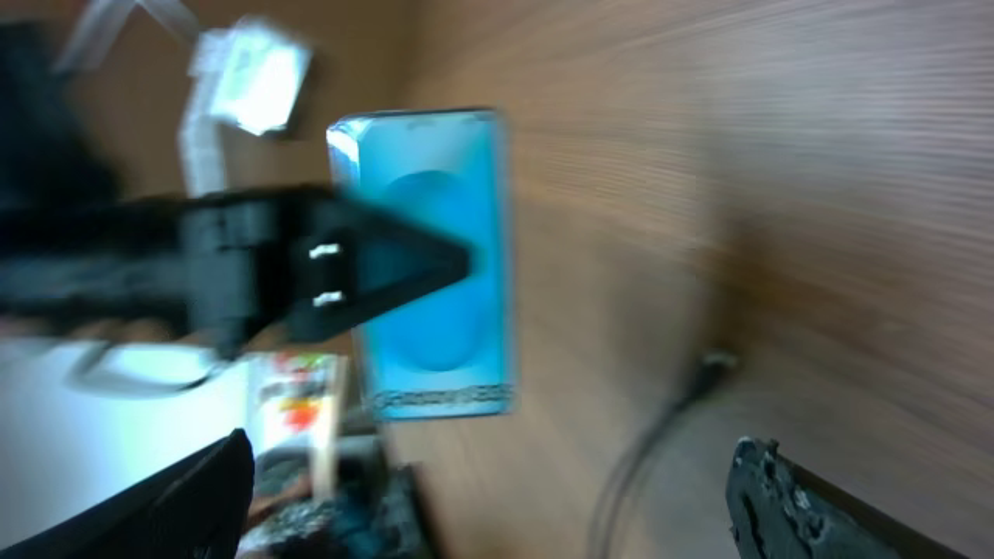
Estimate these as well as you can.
Prompt: The phone: still ahead of the fingertips after they advance 30 centimeters in the direction they face? Reply YES or NO.
Response: NO

Prompt: aligned with the phone within 1.8 centimeters? Reply YES or NO.
Response: NO

